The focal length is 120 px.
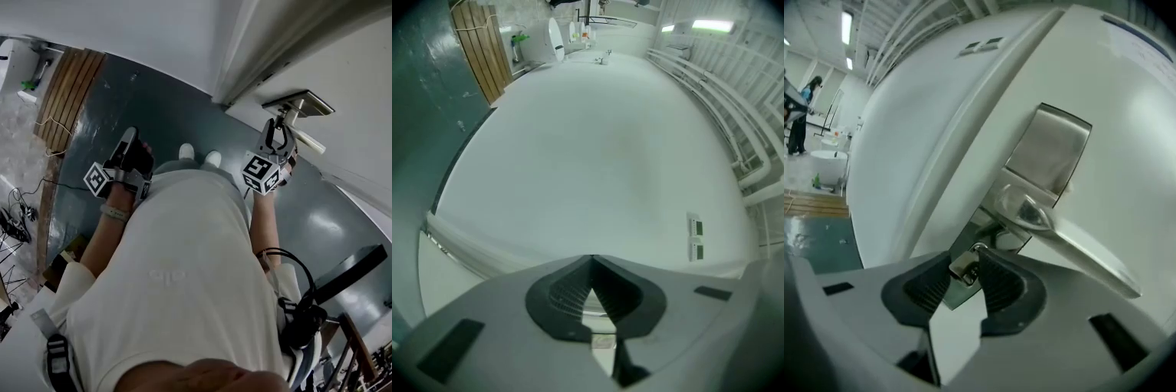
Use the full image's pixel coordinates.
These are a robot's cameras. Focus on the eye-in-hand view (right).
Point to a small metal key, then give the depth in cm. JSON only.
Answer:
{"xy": [963, 268], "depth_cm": 10.1}

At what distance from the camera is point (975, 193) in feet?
0.480

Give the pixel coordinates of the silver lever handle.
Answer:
(1077, 257)

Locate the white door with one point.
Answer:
[1146,138]

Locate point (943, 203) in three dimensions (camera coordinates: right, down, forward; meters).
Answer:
(-0.053, 0.011, 0.163)

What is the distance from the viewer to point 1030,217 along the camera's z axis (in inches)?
4.48

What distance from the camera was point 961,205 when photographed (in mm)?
152

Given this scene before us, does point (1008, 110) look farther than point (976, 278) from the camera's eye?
Yes

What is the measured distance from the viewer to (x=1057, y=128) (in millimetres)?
109

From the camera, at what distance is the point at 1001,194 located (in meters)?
0.128

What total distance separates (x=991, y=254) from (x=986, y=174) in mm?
90

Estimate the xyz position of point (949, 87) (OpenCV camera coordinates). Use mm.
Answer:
(-91, -373, 300)

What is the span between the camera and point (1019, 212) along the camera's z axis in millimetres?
119

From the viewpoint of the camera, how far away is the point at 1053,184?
11.0cm

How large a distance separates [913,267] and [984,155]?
0.457ft

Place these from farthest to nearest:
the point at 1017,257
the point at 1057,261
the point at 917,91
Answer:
the point at 917,91
the point at 1057,261
the point at 1017,257

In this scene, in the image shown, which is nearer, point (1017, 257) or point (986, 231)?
point (1017, 257)

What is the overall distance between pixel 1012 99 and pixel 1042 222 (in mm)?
162

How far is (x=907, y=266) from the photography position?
0.064 meters

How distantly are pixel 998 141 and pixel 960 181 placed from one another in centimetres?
7.2
